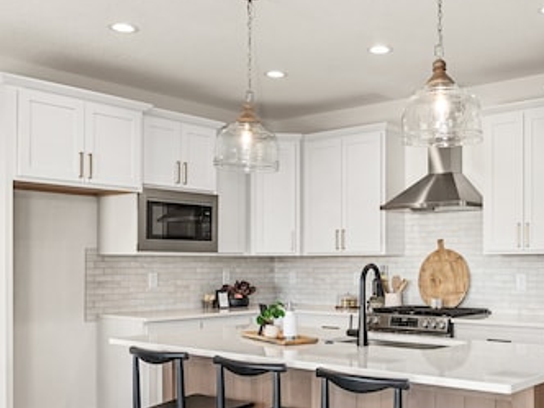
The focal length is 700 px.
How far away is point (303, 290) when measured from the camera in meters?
6.65

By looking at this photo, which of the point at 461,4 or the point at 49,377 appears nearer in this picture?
the point at 461,4

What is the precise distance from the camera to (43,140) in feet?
15.5

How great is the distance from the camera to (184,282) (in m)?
6.11

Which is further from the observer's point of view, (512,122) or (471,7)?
(512,122)

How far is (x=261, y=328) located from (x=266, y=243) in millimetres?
2608

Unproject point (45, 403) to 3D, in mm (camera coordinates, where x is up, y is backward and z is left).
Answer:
(-1467, -5244, 1643)

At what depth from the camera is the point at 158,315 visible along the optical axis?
5.38 metres

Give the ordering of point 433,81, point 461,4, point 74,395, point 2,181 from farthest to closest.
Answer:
1. point 74,395
2. point 2,181
3. point 461,4
4. point 433,81

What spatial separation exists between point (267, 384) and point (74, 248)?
8.49ft

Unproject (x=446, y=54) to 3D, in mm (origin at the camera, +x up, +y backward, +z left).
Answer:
(991, -4599, -1160)

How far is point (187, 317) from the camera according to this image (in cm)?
536

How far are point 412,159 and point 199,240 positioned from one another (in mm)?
1883

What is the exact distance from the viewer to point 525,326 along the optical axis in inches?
170

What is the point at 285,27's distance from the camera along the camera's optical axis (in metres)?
4.20

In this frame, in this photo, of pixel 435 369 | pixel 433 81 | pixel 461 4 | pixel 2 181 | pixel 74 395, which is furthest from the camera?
pixel 74 395

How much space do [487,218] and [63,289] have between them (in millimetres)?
3185

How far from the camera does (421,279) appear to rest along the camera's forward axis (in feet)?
18.5

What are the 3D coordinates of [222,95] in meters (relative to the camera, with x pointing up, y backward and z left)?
(0.89, -5.96, 0.40)

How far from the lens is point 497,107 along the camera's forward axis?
490 centimetres

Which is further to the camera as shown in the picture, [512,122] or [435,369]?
[512,122]

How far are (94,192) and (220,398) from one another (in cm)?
281

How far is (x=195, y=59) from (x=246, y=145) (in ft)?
4.96
